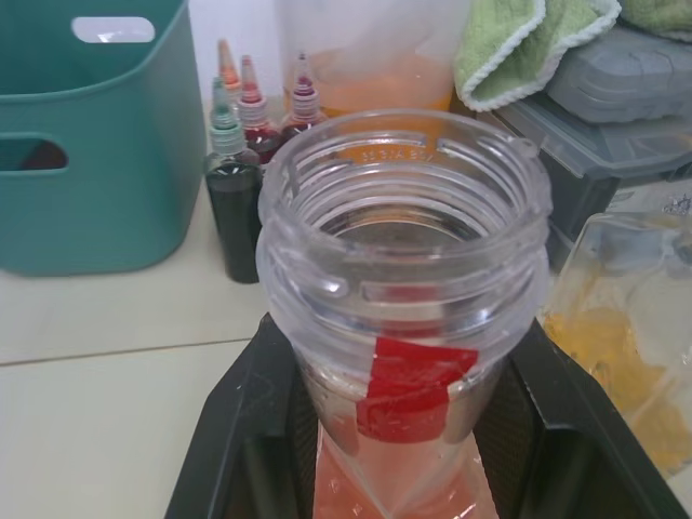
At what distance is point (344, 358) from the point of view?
0.061 metres

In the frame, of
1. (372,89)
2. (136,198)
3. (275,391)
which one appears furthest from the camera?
(372,89)

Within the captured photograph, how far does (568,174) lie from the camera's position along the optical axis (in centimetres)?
29.3

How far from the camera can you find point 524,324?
6.4 centimetres

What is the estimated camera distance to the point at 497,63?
32.2 centimetres

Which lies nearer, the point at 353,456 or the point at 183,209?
the point at 353,456

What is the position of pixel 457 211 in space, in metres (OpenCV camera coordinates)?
(0.020, -0.008, 0.076)

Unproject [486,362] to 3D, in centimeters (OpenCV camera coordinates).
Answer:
(2.0, 1.5, 6.1)

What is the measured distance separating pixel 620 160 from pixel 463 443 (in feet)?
0.911

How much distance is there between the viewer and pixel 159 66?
0.910 ft

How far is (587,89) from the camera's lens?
294mm

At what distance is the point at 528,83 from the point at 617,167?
9.7 centimetres

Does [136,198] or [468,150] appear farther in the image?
[136,198]

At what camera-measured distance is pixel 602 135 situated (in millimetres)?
304

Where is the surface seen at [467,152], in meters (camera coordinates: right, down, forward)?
(0.021, -0.018, 0.072)

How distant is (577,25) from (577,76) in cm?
3.3

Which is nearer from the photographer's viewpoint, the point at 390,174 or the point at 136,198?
the point at 390,174

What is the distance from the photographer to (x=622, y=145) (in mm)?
293

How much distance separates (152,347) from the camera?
0.284 metres

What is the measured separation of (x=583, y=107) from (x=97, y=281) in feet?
1.253

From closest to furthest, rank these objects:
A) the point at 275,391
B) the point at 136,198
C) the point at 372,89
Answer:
the point at 275,391 < the point at 136,198 < the point at 372,89

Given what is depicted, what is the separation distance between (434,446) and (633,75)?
32.5 cm
